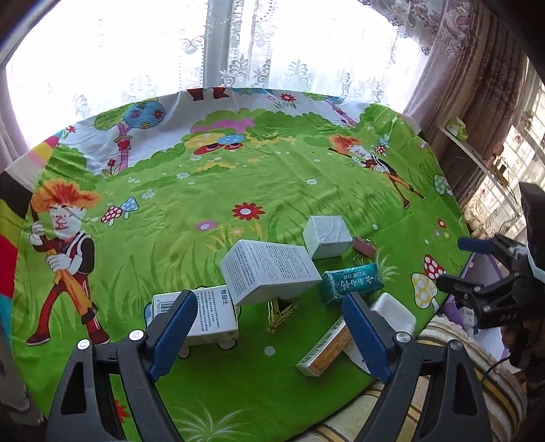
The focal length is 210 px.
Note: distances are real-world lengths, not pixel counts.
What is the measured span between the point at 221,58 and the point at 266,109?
8.52 inches

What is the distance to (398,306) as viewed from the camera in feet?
0.630

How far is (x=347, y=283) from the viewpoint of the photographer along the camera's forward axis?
0.198 metres

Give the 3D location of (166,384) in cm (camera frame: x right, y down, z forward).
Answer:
(-9.3, 13.6, 13.8)

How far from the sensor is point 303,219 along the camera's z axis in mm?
279

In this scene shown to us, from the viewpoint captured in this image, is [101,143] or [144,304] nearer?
[144,304]

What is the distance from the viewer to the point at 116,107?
0.350 metres

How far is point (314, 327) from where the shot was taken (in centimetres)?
19.5

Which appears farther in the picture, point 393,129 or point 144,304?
point 393,129

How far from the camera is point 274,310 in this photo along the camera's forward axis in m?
0.177

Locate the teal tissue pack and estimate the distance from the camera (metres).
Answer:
[352,282], 0.199 metres

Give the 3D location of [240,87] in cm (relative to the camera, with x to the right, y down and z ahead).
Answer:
(-7.9, -41.6, 48.2)

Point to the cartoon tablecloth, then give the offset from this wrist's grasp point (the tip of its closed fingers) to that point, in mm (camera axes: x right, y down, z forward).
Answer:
(204, 190), offset (-92, -100, 157)

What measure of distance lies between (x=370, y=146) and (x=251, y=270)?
51.0 cm

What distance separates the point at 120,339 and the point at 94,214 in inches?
7.64

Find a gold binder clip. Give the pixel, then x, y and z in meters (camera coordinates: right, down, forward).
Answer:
[281,314], at (0.011, 0.068, 0.172)

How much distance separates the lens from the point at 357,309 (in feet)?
0.305

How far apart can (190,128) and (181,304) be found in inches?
17.00

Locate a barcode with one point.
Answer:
[163, 306]

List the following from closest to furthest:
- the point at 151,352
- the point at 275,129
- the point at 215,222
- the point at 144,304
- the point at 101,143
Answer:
the point at 151,352, the point at 144,304, the point at 215,222, the point at 101,143, the point at 275,129

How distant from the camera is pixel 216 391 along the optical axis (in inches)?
5.70
